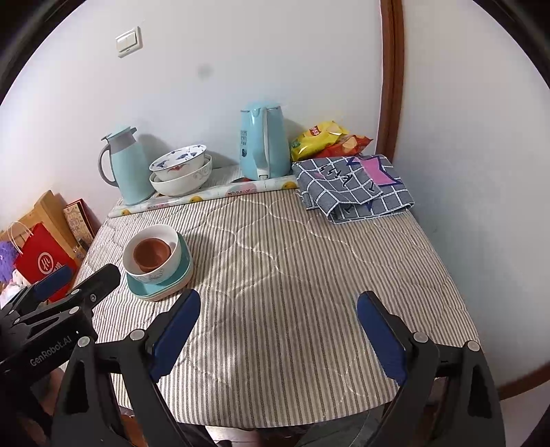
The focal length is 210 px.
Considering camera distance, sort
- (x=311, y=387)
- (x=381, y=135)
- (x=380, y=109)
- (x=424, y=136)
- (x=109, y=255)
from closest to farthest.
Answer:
(x=311, y=387), (x=109, y=255), (x=424, y=136), (x=380, y=109), (x=381, y=135)

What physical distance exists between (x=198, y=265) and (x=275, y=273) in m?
0.153

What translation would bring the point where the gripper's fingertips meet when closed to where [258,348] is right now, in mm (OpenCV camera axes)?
(-32, 131, 147)

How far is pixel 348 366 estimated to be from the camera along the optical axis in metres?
0.247

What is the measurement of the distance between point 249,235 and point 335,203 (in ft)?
0.613

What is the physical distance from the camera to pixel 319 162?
49.7 centimetres

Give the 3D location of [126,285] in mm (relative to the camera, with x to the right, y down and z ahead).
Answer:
(-328, 111, 356)

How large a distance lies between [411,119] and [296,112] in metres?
0.369

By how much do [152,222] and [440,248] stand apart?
806 millimetres

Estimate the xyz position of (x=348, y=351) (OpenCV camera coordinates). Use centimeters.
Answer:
(10.1, 17.1, 26.3)

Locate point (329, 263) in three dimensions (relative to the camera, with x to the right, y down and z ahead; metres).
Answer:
(0.090, 0.054, 0.377)

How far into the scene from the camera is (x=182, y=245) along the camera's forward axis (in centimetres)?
37.2

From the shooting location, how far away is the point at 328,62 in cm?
47.2

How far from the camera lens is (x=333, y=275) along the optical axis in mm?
359

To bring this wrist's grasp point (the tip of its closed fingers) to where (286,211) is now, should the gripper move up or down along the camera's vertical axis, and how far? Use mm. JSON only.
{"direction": "up", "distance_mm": 87}

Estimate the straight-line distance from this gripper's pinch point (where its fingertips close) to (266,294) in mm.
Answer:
222

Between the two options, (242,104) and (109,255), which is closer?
(109,255)

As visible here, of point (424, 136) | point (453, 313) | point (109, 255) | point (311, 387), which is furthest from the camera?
point (424, 136)

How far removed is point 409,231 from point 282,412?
0.437 metres

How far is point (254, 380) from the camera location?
243 mm

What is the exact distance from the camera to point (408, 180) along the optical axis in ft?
1.958

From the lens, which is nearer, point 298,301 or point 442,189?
point 298,301

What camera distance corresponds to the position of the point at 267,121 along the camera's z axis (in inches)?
17.55

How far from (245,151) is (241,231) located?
8.91 inches

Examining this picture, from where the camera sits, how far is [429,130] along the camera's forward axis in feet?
1.402

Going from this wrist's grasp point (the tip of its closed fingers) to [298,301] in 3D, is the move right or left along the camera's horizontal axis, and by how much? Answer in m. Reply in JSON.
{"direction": "right", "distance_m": 0.030}
